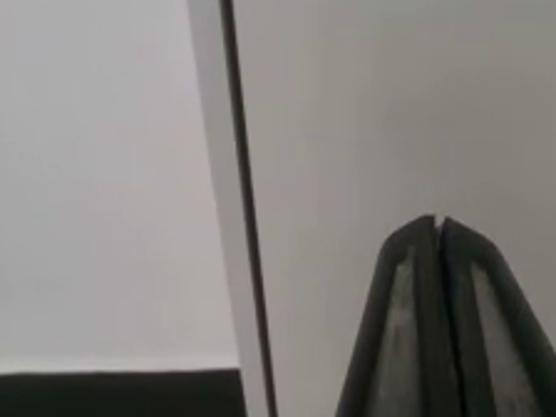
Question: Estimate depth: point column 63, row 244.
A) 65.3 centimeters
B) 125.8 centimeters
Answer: A) 65.3 centimeters

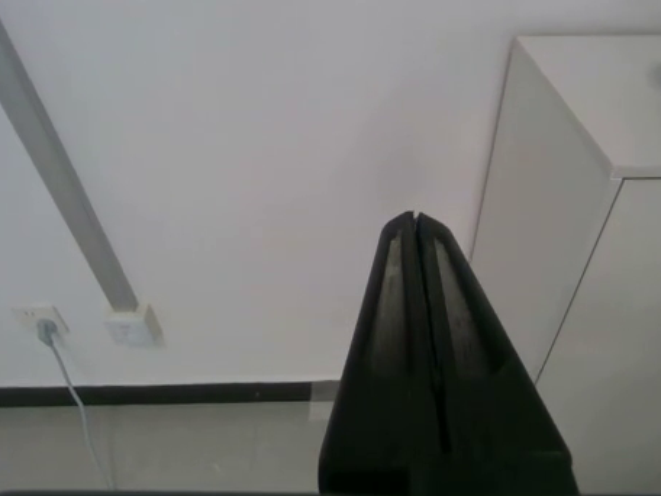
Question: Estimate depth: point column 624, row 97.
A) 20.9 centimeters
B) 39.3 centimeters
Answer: B) 39.3 centimeters

